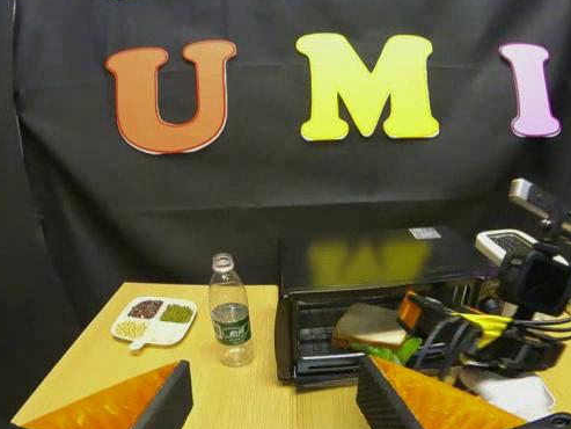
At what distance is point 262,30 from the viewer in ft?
2.39

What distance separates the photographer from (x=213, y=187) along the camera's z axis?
2.671 feet

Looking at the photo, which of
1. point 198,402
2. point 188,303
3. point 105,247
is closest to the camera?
point 198,402

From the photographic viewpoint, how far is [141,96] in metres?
0.75

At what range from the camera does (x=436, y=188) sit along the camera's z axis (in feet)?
2.72

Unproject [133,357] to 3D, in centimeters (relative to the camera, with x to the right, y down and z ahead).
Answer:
(-25.4, 27.4, 54.2)

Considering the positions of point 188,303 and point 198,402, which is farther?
point 188,303

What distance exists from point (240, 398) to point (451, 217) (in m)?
0.67

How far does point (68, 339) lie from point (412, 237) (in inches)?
37.19

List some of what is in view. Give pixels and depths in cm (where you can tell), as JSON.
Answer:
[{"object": "water bottle", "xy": [232, 321]}, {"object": "sectioned dish", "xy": [154, 321], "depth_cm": 63.0}]

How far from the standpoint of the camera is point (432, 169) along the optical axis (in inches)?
32.28

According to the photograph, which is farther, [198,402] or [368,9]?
[368,9]

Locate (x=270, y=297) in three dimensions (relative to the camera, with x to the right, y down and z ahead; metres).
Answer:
(-0.031, 0.194, 0.746)

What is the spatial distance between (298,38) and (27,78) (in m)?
0.67

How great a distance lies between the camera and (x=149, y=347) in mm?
576

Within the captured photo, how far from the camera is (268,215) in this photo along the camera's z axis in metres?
0.83

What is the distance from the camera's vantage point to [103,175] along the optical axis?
2.596 feet

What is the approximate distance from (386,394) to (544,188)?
3.180ft
